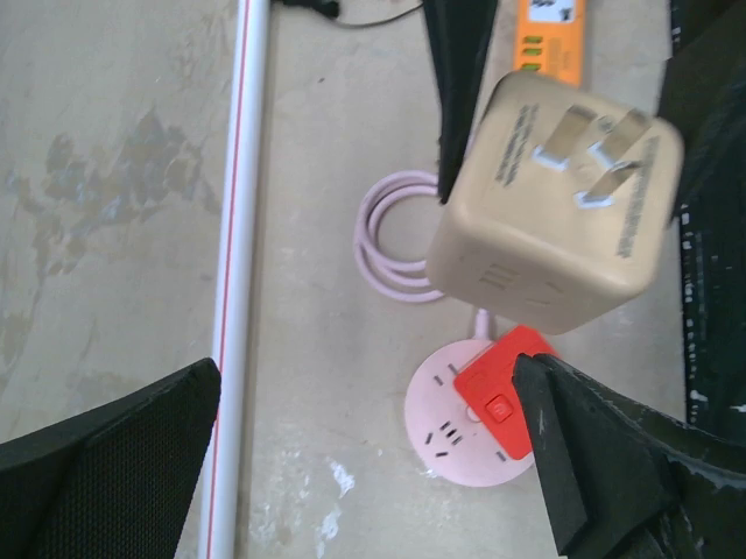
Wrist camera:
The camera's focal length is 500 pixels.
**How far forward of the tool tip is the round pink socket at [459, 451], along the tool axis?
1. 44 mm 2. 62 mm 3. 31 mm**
2

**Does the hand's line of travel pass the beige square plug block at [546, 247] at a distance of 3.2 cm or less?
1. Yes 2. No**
2

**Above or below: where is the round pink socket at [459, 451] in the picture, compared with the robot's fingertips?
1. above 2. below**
2

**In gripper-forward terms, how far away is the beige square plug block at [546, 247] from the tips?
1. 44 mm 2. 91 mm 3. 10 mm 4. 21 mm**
3

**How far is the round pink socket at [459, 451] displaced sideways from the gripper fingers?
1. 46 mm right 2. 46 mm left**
1

